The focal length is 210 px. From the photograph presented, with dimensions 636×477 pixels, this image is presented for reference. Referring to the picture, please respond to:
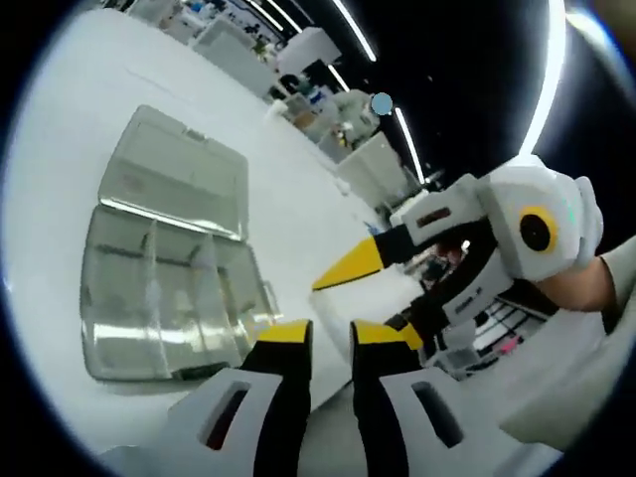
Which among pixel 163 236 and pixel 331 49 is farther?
pixel 331 49

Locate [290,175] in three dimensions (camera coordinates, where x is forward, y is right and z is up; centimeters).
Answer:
(59.2, -10.5, 16.1)

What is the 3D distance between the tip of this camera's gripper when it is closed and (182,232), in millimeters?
132

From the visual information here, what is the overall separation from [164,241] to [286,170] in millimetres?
482

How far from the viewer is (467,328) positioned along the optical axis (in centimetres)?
191.4

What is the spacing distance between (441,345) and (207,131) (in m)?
2.731

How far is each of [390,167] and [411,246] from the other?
1.333 metres

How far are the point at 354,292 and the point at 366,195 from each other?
113.6cm

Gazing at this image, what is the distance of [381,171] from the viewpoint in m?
1.330

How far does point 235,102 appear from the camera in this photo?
57.2 cm

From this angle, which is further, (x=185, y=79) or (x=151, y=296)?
(x=185, y=79)

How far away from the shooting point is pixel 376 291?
594 mm

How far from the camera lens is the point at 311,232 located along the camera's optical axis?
476 mm

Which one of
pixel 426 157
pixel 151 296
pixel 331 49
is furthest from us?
pixel 426 157

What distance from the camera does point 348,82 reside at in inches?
145.95

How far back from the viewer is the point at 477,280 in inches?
4.48

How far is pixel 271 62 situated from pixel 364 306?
358.9 centimetres

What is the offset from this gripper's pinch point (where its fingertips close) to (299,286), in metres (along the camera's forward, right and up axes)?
(0.194, -0.040, -0.035)

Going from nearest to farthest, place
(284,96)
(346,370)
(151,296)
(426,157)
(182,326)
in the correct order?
(151,296) < (182,326) < (346,370) < (284,96) < (426,157)

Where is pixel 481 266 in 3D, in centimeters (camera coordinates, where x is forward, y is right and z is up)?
(11.7, 10.8, -2.5)

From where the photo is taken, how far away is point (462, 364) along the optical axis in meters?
1.757

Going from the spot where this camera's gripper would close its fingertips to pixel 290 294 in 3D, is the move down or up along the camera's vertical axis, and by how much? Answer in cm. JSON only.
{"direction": "down", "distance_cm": 4.0}

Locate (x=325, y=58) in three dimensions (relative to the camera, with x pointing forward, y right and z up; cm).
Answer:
(323.8, -3.0, 352.2)

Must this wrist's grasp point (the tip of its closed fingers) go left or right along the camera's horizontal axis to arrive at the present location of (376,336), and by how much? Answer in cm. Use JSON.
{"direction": "right", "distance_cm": 2.5}

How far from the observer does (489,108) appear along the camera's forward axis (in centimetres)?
202.3

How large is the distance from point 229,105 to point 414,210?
0.651 m
